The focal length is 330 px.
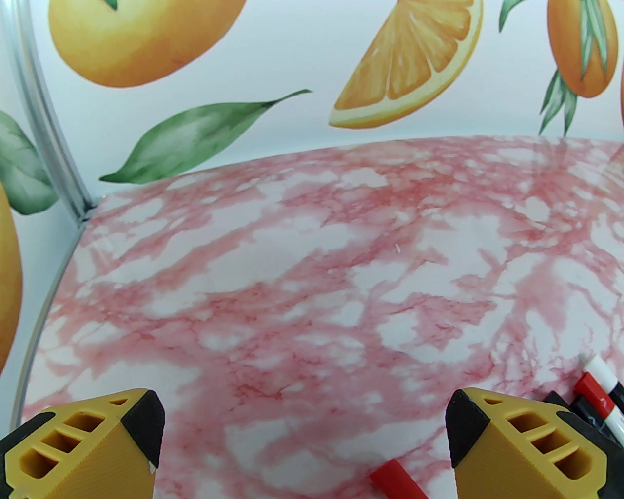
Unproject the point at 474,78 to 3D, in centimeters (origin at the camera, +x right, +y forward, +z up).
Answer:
(24.3, 36.6, 24.3)

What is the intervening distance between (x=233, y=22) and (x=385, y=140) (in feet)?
0.825

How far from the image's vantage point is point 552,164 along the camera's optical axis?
13.19 inches

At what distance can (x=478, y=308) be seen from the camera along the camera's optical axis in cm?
20.4

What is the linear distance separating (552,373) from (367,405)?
0.130 meters

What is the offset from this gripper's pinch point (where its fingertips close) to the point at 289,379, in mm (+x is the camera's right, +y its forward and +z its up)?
(-3, 95, -31)

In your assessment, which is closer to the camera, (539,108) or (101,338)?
(101,338)

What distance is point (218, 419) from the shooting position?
0.169m

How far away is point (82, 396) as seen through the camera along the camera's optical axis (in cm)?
17.9

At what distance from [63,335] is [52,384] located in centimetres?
4.9

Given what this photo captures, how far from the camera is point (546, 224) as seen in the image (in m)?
0.255

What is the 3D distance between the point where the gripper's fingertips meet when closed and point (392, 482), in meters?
0.086

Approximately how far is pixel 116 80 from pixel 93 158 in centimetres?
12.3

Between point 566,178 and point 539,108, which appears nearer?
point 566,178

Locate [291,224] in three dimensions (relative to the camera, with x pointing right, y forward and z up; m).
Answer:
(-0.010, 0.291, 0.023)

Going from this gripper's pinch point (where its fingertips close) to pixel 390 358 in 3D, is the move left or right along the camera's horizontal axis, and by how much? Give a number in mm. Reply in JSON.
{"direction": "right", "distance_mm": 59}

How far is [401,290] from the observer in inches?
8.89

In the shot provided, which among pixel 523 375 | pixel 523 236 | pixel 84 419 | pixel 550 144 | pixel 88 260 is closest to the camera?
pixel 84 419

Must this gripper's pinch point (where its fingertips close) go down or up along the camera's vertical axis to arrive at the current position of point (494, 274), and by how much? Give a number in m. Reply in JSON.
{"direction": "up", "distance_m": 0.028}

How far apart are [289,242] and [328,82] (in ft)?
0.739

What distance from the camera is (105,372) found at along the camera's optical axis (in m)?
0.195

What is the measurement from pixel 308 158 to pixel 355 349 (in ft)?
0.817

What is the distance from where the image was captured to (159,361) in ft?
0.660

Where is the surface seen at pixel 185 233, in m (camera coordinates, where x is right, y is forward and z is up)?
(-0.111, 0.299, 0.016)

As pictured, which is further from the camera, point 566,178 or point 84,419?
point 566,178

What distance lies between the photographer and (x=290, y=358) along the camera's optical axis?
0.646ft

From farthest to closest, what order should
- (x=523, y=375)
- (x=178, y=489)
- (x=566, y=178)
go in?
(x=566, y=178)
(x=523, y=375)
(x=178, y=489)
